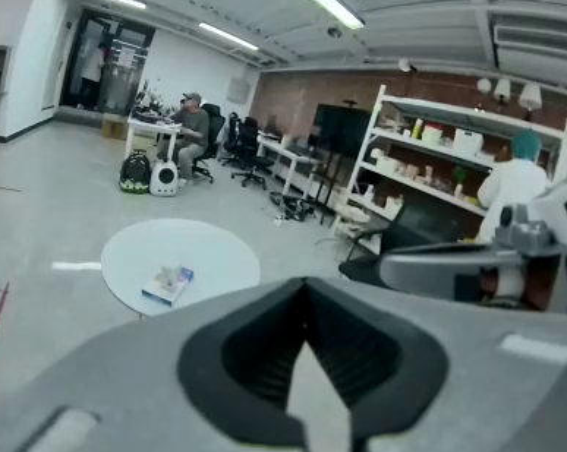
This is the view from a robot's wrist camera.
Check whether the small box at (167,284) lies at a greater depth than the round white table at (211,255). No.
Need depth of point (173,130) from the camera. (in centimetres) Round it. Approximately 236 centimetres.
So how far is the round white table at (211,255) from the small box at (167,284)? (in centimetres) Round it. Approximately 25 centimetres.
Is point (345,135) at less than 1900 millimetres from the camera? No.
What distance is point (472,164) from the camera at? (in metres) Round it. Approximately 1.79 metres.
